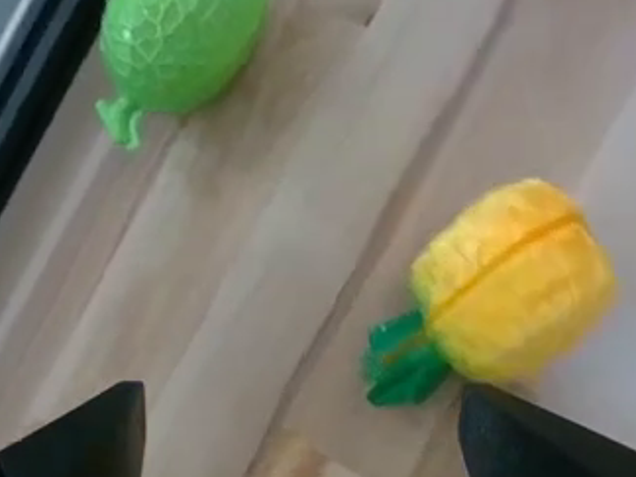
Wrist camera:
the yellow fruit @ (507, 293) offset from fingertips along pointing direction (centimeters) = 6
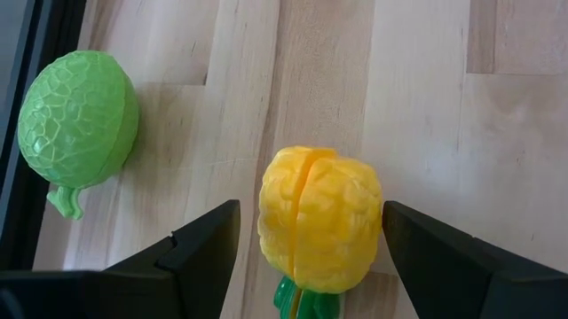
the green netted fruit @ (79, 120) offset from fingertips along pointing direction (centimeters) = 3
